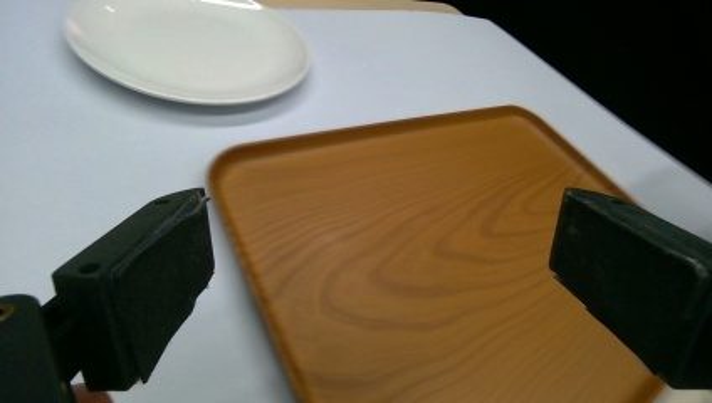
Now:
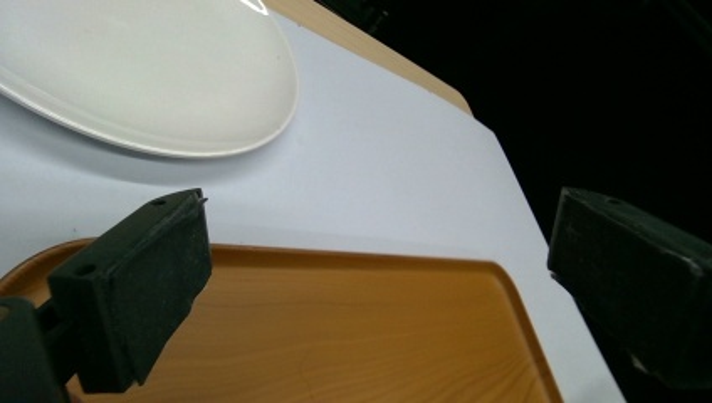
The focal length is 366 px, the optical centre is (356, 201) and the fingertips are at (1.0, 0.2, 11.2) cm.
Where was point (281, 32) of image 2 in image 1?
[279, 16]
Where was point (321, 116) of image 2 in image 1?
[331, 59]
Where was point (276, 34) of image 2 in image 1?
[275, 18]
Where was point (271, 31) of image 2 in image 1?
[271, 17]
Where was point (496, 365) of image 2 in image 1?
[536, 169]
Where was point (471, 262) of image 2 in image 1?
[489, 109]
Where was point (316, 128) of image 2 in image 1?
[331, 67]
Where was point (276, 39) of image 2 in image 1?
[277, 21]
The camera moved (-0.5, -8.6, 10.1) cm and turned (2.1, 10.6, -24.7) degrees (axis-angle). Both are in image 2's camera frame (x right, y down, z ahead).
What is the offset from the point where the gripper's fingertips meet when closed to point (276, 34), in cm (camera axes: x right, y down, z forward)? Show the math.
Match in image 1: (275, 18)
Lens distortion: small
Corrected for the turn = (275, 18) rotated by (-2.1, -10.6, 24.7) degrees = (290, -4)
Disparity in y = -4 − 34 = -38 px
Pixels from centre = -4 − 201 = -205 px
Depth = (focal length × move down − pixels from centre × move ahead) ÷ disparity = (366 × (-8.6) − (-205) × 10.1) ÷ (-38) = (-3147.6 − (-2070.5)) ÷ (-38) = -1077.1 ÷ (-38) = 28.3 cm
Right of the camera ≈ -6.3 cm
Down from the camera ≈ -13.1 cm
From the fingertips = (right, down, depth) − fingertips = (-6.3, -13.1, 28.3) − (1.0, 0.2, 11.2) = (-7.3, -13.3, 17.1) cm
Would the fingertips close on that exact spot? no
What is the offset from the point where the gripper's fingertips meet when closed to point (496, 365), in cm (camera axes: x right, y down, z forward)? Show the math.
Match in image 1: (536, 169)
Lens distortion: small
Corrected for the turn = (536, 169) rotated by (-2.1, -10.6, 24.7) degrees = (454, 243)
Disparity in y = 243 − 365 = -122 px
Pixels from centre = 243 − 201 = 42 px
Depth = (focal length × move down − pixels from centre × move ahead) ÷ disparity = (366 × (-8.6) − 42 × 10.1) ÷ (-122) = (-3147.6 − 424.2) ÷ (-122) = -3571.8 ÷ (-122) = 29.3 cm
Right of the camera = (x − centre x) × depth ÷ focal length = (496 − 356) × 29.3 ÷ 366 = 11.2 cm
Down from the camera = (y − centre y) × depth ÷ focal length = (365 − 201) × 29.3 ÷ 366 = 13.1 cm
From the fingertips = (right, down, depth) − fingertips = (11.2, 13.1, 29.3) − (1.0, 0.2, 11.2) = (10.2, 12.9, 18.1) cm
Would the fingertips close on that exact spot? no
